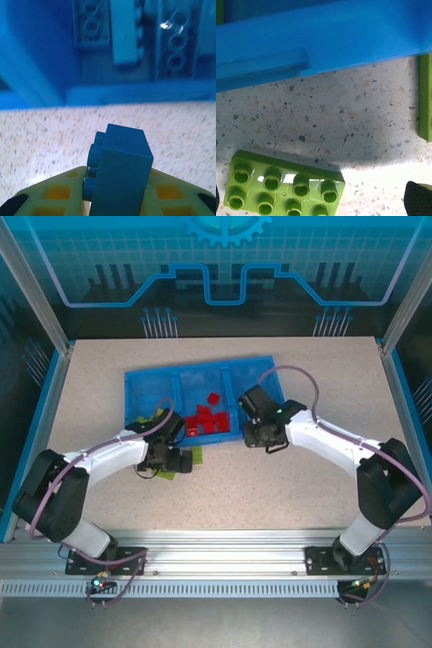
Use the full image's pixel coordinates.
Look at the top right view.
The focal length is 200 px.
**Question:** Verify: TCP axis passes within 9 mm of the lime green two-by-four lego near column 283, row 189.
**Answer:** no

